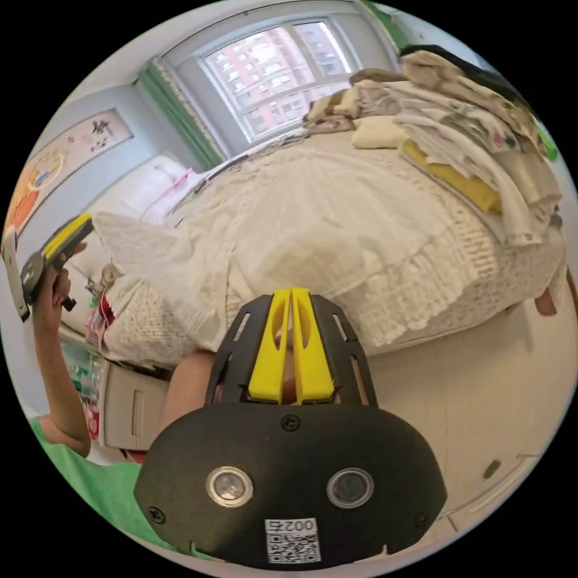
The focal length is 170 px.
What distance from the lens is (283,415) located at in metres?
0.046

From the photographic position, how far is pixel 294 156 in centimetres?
47.2

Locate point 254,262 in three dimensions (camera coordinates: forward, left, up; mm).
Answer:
(256, 55, 48)

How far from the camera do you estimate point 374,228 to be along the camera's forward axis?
201 mm

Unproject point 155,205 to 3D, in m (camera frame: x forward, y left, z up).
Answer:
(1.087, 1.203, 0.775)

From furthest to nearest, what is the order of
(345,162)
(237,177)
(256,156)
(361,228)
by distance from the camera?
(256,156)
(237,177)
(345,162)
(361,228)

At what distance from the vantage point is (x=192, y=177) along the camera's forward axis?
1455 mm

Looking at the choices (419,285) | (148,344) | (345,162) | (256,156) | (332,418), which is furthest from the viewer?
(256,156)

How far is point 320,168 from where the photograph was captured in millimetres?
363

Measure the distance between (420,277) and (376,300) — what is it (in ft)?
0.197

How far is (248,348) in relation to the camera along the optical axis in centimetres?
7.5

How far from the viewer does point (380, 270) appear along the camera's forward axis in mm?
175

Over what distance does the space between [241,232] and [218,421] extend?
342mm

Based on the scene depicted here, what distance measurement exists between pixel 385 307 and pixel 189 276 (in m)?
0.378

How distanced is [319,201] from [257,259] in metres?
0.156

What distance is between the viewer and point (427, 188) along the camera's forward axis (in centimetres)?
19.7

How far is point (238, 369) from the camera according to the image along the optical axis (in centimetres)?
6.6

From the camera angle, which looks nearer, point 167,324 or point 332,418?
point 332,418

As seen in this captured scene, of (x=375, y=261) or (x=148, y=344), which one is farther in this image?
(x=148, y=344)

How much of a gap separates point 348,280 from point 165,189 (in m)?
1.961

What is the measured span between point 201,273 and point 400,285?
0.344m

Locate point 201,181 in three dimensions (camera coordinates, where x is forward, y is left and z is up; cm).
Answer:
(112.9, 75.0, 94.1)
